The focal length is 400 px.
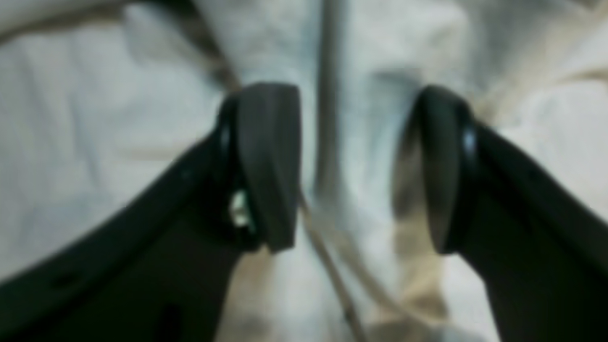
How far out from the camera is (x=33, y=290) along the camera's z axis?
0.190ft

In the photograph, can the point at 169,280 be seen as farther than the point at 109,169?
No

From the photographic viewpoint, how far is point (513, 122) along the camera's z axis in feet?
0.451

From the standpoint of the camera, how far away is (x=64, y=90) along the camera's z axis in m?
0.139

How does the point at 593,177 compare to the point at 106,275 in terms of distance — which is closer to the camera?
the point at 106,275

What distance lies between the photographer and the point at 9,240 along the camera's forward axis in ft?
0.496

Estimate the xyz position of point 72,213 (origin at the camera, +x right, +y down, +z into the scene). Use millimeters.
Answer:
(-78, 14, 148)

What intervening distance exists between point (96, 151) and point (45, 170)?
18 mm

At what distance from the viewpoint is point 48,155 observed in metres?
0.144

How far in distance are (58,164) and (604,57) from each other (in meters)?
0.199

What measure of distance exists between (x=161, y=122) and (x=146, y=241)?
0.271ft

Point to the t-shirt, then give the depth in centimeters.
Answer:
[75,137], 14.2 centimeters

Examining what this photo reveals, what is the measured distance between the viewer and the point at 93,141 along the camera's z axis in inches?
5.61

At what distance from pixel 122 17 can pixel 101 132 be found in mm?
39

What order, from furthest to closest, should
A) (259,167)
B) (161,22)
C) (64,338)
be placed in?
(161,22), (259,167), (64,338)

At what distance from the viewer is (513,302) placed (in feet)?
0.247

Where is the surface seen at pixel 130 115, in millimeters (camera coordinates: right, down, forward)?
(-57, -19, 141)

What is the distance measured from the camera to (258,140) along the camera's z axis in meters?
0.090
